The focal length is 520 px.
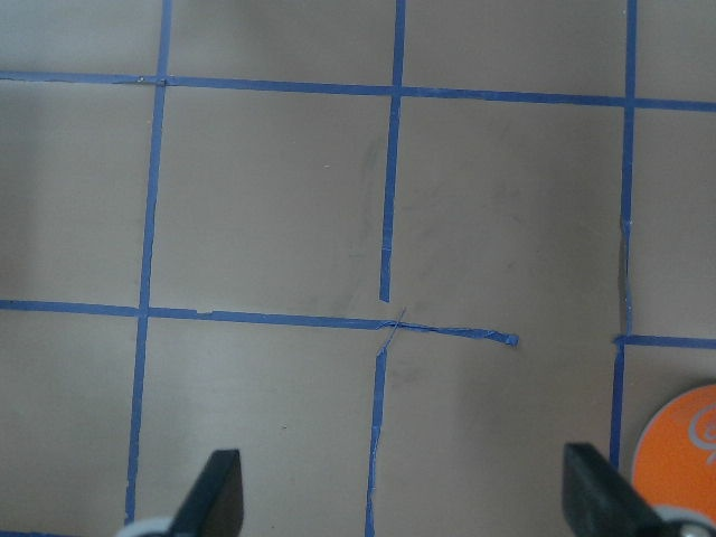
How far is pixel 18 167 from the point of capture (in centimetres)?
53.6

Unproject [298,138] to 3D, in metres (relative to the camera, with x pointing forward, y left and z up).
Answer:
(0.529, 0.062, 0.135)

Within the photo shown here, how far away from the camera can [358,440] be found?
1.712ft

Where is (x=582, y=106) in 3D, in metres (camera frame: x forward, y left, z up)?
(0.522, -0.224, 0.165)

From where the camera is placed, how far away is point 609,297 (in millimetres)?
518

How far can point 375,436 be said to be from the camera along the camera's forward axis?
0.52 meters

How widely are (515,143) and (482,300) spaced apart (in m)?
0.16

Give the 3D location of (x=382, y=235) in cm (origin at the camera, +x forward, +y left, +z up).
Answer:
(52.5, -2.3, 3.5)

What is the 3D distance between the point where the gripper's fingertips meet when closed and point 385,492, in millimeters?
396

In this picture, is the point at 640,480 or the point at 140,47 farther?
the point at 140,47

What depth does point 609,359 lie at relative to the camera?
516 millimetres

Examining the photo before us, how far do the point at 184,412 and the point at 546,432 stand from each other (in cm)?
36.5

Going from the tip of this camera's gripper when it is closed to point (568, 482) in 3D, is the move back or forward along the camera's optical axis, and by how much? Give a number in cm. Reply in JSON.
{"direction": "back", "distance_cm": 1.8}

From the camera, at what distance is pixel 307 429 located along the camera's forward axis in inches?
20.60

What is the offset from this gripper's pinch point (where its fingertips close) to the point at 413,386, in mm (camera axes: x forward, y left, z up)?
(361, -42, -59)

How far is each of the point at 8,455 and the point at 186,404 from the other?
19.3 cm

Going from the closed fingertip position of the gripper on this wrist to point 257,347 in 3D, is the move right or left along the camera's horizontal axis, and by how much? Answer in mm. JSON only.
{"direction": "left", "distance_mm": 115}

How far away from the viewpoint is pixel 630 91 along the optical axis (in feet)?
1.71

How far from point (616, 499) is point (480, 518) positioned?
45.1cm

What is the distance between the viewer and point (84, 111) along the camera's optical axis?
0.54m

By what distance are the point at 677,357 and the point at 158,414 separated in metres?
0.52

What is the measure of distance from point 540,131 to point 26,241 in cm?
53.8

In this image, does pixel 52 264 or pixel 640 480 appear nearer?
pixel 640 480

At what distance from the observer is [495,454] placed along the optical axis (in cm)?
51.8
